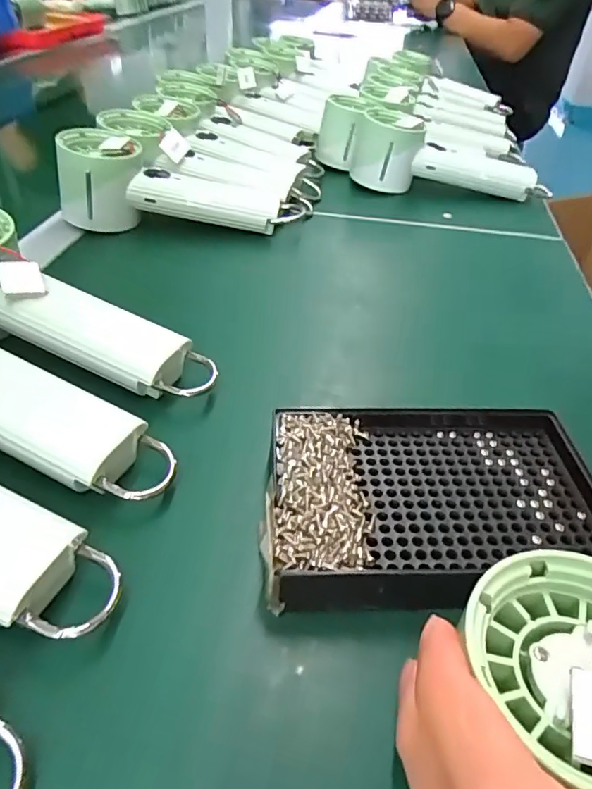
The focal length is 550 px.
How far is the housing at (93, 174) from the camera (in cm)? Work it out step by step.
Opposite edges: (97, 128), (97, 233)
True size: about 8.7 cm
Size in pixels = 233 - 128 = 105 px
Distance = focal length * true size / size in pixels = 550 * 8.7 / 105 = 45.6 cm
